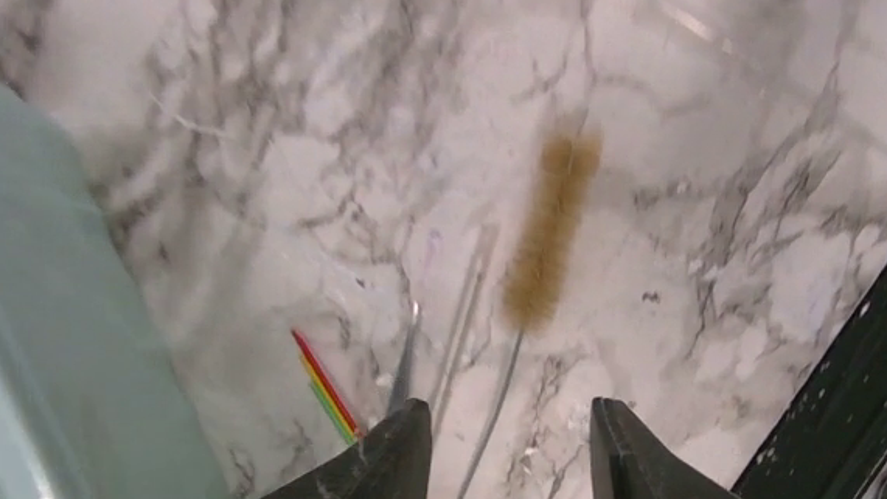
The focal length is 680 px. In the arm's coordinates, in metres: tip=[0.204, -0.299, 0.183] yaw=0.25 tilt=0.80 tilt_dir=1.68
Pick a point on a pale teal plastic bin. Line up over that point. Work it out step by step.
Pale teal plastic bin: at (44, 440)
Where the gripper would land: (476, 338)
Gap right in the picture: about -0.112 m
Gap up in the picture: about -0.009 m
Picture right, in the arm's axes = (cos(yaw), sin(yaw)) = (cos(0.25), sin(0.25)) = (0.969, 0.247)
Picture up, in the arm's axes = (-sin(yaw), cos(yaw)) = (-0.247, 0.969)
Move = gap right * picture right + gap up * picture up = -0.112 * (0.969, 0.247) + (-0.009) * (-0.247, 0.969) = (-0.106, -0.036) m
Target = tip + move = (0.204, -0.299) + (-0.106, -0.036) = (0.098, -0.335) m
Distance to move = sqrt((-0.106)^2 + (-0.036)^2) = 0.112 m
Lined up already (within 0.02 m)? 0.112 >= 0.02, so no
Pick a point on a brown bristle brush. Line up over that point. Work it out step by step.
Brown bristle brush: at (570, 150)
Where the gripper would land: (476, 338)
Gap right in the picture: about 0.044 m
Gap up in the picture: about 0.087 m
Picture right, in the arm's axes = (cos(yaw), sin(yaw)) = (cos(0.25), sin(0.25)) = (0.969, 0.247)
Picture up, in the arm's axes = (-sin(yaw), cos(yaw)) = (-0.247, 0.969)
Move = gap right * picture right + gap up * picture up = 0.044 * (0.969, 0.247) + 0.087 * (-0.247, 0.969) = (0.021, 0.095) m
Target = tip + move = (0.204, -0.299) + (0.021, 0.095) = (0.225, -0.204) m
Distance to move = sqrt(0.021^2 + 0.095^2) = 0.097 m
Lined up already (within 0.02 m)? 0.097 >= 0.02, so no
